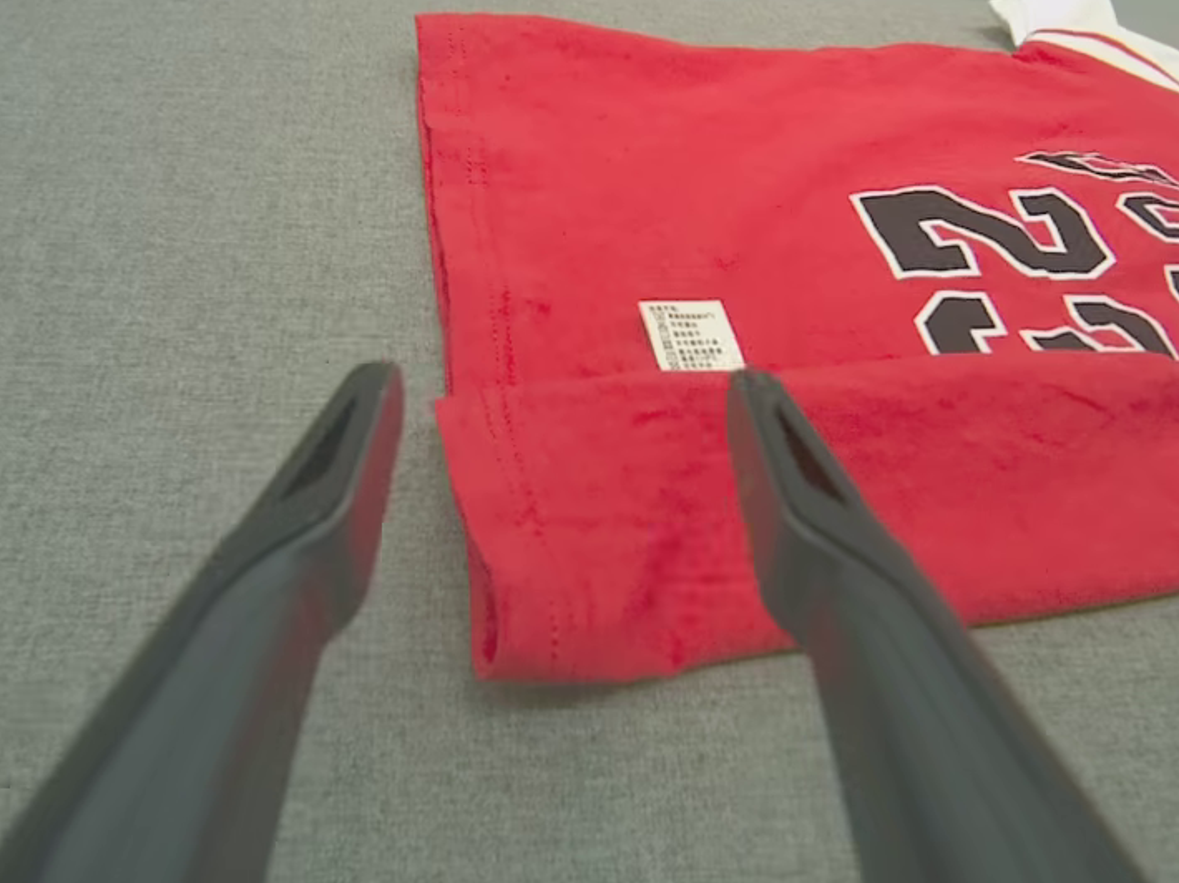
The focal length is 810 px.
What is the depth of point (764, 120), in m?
0.306
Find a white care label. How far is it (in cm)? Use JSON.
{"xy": [684, 324], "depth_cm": 23.2}
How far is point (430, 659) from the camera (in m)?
0.173
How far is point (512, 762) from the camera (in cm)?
16.4
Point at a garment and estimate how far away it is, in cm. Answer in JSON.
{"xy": [1158, 346], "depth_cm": 24.4}
